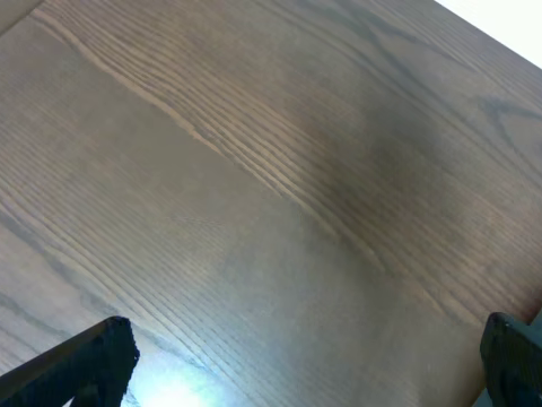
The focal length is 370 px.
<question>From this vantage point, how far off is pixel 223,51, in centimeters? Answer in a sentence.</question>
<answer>Pixel 223,51 lies at roughly 45.5 cm from the camera.</answer>
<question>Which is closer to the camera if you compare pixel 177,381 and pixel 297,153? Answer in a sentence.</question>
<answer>Looking at pixel 177,381 and pixel 297,153, the camera sits closer to pixel 177,381.</answer>
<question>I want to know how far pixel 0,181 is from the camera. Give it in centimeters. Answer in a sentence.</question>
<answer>In camera coordinates, pixel 0,181 has a depth of 40.6 cm.</answer>
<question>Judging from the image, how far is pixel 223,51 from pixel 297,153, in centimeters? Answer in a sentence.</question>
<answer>A string stretched from pixel 223,51 to pixel 297,153 would measure 16.0 cm.</answer>
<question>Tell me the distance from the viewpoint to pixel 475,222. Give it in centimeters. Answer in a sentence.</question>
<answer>Seen from the camera, pixel 475,222 lies at a depth of 40.3 cm.</answer>
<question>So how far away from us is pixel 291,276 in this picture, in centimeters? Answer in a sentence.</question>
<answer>The depth at pixel 291,276 is 38.4 cm.</answer>
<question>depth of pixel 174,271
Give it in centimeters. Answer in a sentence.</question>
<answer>From the lens, pixel 174,271 is about 38.3 cm away.</answer>
